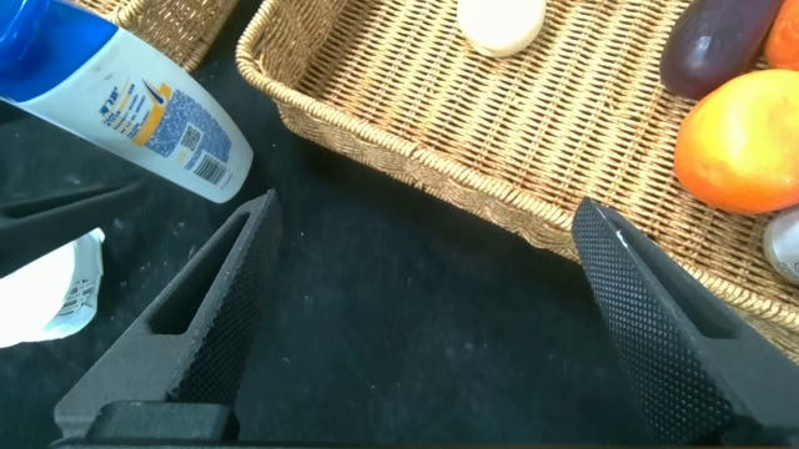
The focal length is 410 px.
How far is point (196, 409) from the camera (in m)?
0.064
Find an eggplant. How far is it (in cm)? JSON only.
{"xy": [719, 30], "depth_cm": 22.2}
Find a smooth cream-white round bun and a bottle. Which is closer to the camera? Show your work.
Smooth cream-white round bun: pixel (501, 24), depth ≈ 26.4 cm
Bottle: pixel (88, 76), depth ≈ 17.3 cm
Comparison: 17.3 < 26.4
Answer: bottle
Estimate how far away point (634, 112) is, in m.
0.265
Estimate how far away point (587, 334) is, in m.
0.243
